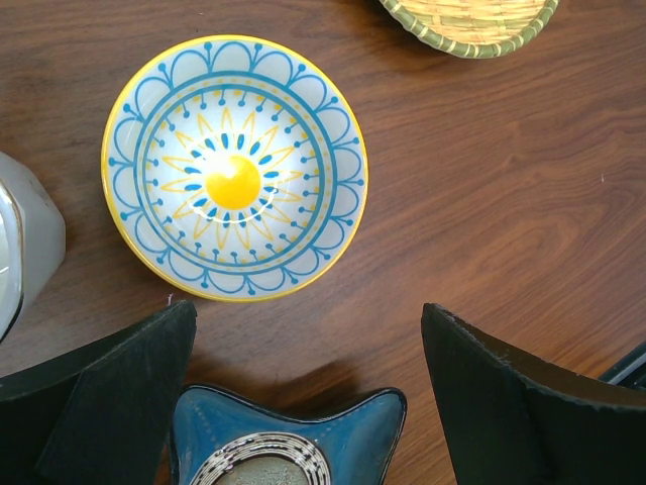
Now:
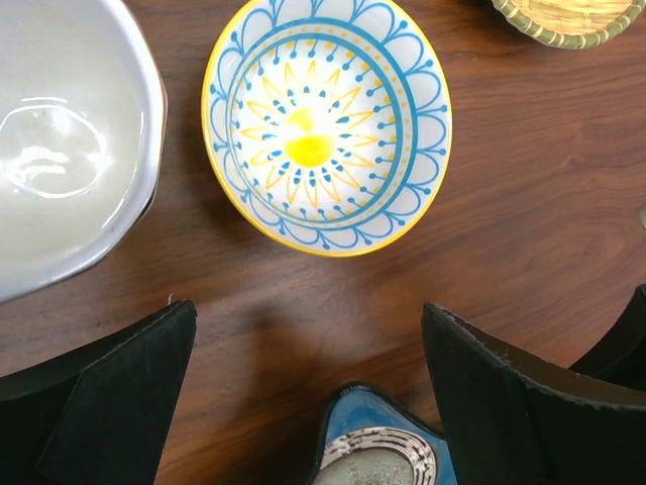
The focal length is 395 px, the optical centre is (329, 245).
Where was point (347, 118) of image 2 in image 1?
[270, 157]
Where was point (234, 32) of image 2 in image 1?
[126, 104]
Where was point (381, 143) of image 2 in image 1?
[306, 177]
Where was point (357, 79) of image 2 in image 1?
[273, 119]
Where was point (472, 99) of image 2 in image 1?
[401, 116]
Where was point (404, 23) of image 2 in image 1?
[302, 66]
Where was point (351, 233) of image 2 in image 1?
[279, 273]
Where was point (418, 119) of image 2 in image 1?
[334, 152]
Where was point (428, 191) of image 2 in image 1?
[351, 222]
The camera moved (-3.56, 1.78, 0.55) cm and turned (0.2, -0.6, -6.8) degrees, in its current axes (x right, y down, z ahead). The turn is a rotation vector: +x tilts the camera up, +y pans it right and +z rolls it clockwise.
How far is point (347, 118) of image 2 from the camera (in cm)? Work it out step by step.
In image 1: (270, 157)
Lens distortion: small
With the camera's turn undone = (270, 157) rotated by (-0.2, 0.6, 6.8) degrees = (285, 152)
Shift in x = 285 - 347 = -62 px
Pixels from centre = 285 - 329 = -44 px
Depth = (focal length * move right - pixels from centre * move ahead) / shift = (395 * (-3.56) - (-44) * 0.55) / (-62) = (-1406.2 - (-24.2)) / (-62) = -1382 / (-62) = 22.3 cm
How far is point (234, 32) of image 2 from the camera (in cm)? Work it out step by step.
In image 1: (126, 104)
Lens distortion: small
With the camera's turn undone = (126, 104) rotated by (-0.2, 0.6, 6.8) degrees = (149, 84)
Shift in x = 149 - 234 = -85 px
Pixels from centre = 149 - 329 = -180 px
Depth = (focal length * move right - pixels from centre * move ahead) / shift = (395 * (-3.56) - (-180) * 0.55) / (-85) = (-1406.2 - (-99)) / (-85) = -1307.2 / (-85) = 15.4 cm
